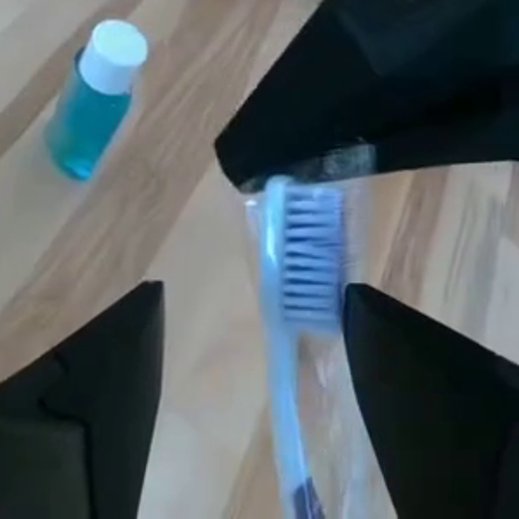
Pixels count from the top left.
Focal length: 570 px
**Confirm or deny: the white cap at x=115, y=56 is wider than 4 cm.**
no

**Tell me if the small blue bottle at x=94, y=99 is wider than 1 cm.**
yes

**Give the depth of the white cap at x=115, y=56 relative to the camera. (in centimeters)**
21.8 cm

